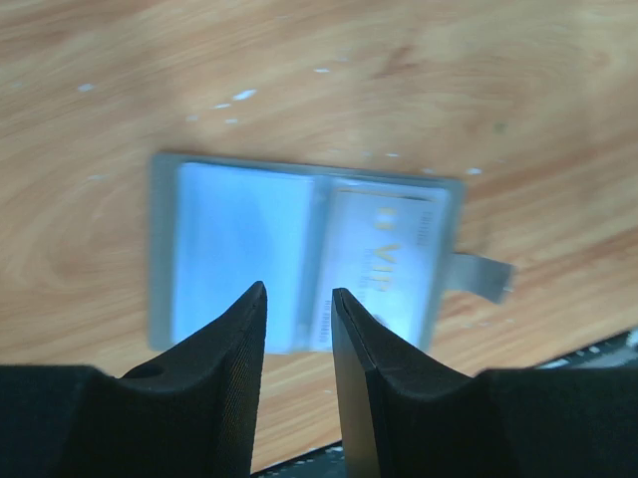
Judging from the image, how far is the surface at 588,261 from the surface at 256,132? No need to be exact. roughly 21 cm
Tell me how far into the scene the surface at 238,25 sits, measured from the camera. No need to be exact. roughly 19 cm
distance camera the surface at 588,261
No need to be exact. roughly 26 cm
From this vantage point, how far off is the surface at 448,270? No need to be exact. roughly 24 cm
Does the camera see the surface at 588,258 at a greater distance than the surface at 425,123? yes
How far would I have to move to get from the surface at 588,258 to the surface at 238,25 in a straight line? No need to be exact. roughly 24 cm
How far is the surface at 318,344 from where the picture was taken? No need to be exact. roughly 23 cm
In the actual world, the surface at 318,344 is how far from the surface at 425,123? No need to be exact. roughly 13 cm
